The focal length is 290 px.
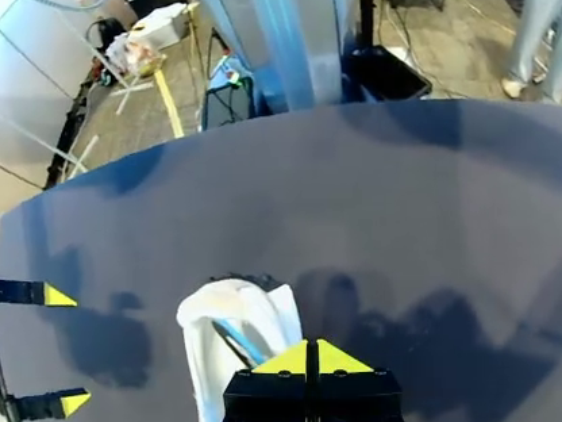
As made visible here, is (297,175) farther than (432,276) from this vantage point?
Yes

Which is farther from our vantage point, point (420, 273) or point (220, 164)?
point (220, 164)

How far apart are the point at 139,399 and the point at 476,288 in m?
0.44

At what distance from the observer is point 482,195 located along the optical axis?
26.8 centimetres

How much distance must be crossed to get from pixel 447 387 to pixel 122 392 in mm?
413

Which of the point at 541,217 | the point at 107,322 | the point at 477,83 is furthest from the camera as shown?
the point at 477,83

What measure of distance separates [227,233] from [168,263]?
0.293 ft

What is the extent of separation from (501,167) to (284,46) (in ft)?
1.59

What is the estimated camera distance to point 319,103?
743mm

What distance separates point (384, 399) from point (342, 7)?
2.247 feet

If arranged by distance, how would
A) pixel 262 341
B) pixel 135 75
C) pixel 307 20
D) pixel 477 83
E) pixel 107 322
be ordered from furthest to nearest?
pixel 135 75 → pixel 477 83 → pixel 307 20 → pixel 107 322 → pixel 262 341

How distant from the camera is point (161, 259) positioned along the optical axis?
34.0cm

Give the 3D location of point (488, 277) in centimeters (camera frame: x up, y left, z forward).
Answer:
(-6.8, -21.9, 23.9)

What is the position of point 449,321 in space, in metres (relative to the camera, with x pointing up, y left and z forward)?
(-0.111, -0.169, 0.237)

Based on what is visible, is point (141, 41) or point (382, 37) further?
point (141, 41)

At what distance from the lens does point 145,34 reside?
161.5cm

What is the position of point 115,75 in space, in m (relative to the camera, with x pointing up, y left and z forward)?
(0.997, 1.226, 1.659)

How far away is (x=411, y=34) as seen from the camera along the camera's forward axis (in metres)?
1.33

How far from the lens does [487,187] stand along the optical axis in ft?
0.88

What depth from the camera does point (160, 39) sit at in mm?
1717

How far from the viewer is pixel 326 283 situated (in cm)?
28.2

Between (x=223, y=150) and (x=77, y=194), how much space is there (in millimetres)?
312

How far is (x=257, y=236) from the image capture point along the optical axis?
1.043 feet
